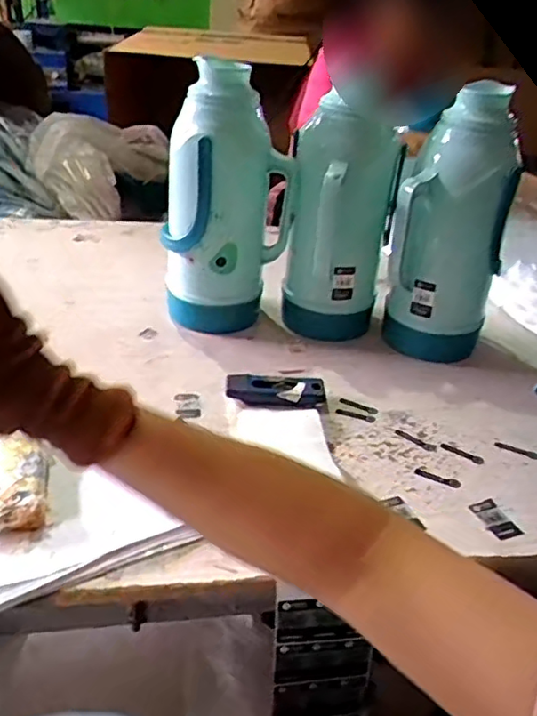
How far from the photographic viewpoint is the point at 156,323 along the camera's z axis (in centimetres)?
103.2

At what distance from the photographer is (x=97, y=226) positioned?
1415mm

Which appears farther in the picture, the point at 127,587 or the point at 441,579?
the point at 127,587

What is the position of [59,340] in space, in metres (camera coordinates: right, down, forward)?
(-0.327, -0.028, 0.969)

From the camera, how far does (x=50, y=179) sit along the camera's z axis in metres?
1.553

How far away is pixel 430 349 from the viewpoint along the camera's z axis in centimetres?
100.1

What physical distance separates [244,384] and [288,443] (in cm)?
11.3

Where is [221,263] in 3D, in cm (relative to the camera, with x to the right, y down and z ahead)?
(-7.2, -14.6, 96.1)

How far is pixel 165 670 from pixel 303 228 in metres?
0.650

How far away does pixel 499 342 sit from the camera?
104.4cm

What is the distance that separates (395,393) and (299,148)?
1.357 ft

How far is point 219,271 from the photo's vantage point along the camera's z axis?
96.9cm

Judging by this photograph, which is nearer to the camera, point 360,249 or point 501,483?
point 501,483

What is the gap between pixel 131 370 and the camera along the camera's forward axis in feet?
2.954

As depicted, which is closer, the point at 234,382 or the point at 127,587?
the point at 127,587

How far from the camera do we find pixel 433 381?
919 millimetres

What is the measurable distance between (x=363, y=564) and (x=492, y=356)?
2.408ft

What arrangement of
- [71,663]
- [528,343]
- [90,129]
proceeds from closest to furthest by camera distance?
[71,663], [528,343], [90,129]

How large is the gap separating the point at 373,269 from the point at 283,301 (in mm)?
229

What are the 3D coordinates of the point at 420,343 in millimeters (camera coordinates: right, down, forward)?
(243, -23, 993)

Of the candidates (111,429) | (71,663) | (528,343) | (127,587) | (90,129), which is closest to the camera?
(111,429)

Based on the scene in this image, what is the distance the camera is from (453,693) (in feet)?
0.971

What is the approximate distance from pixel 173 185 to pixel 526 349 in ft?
2.080
